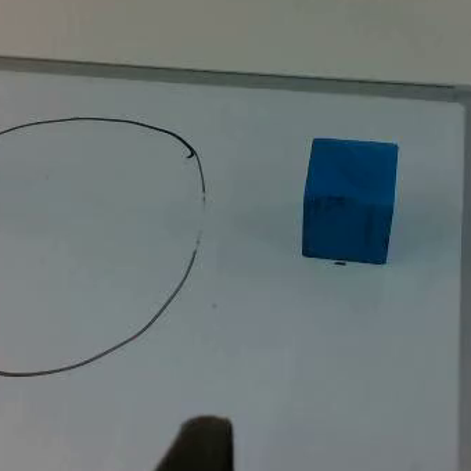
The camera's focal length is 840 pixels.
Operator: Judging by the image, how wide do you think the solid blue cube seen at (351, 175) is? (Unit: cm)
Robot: 4.6 cm
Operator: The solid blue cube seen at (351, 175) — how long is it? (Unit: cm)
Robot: 6.7 cm
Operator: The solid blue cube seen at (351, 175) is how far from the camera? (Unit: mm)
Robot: 460 mm
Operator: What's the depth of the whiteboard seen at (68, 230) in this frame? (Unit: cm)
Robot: 51.4 cm
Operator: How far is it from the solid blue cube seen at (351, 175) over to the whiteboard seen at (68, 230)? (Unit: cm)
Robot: 17.7 cm
